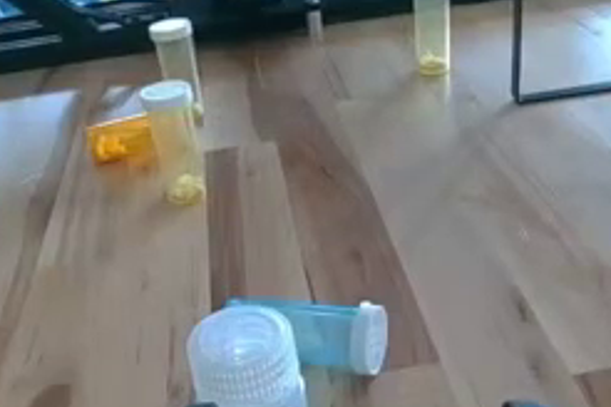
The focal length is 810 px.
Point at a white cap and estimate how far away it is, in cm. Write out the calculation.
Location: (239, 343)
Edges: (193, 369), (293, 349)
Size in pixels = √((293 − 193)² + (369 − 349)²) = 102 px
Actual size ≈ 2.9 cm
Distance = focal length × actual size / size in pixels = 810 × 2.9 / 102 = 23.0 cm
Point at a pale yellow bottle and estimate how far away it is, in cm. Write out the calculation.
Location: (167, 98)
Edges: (163, 84), (194, 201)
Size in pixels = √((194 − 163)² + (201 − 84)²) = 121 px
Actual size ≈ 6.5 cm
Distance = focal length × actual size / size in pixels = 810 × 6.5 / 121 = 43.5 cm
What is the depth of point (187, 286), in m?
0.375
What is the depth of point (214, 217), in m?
0.426
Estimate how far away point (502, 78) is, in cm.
54.0
